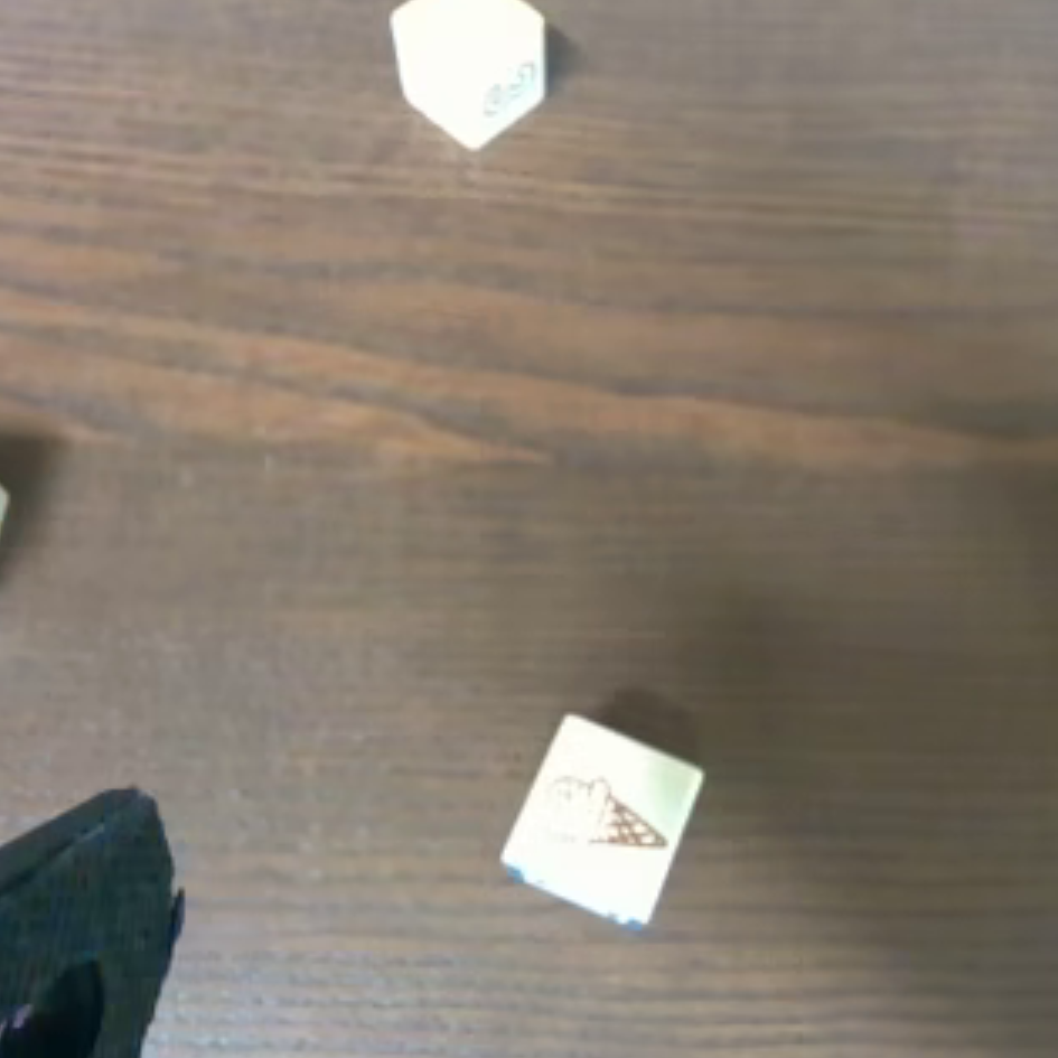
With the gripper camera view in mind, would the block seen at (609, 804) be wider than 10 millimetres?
Yes
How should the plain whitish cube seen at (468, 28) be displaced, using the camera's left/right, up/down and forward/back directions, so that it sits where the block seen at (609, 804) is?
Right by 43 millimetres, down by 182 millimetres, back by 81 millimetres
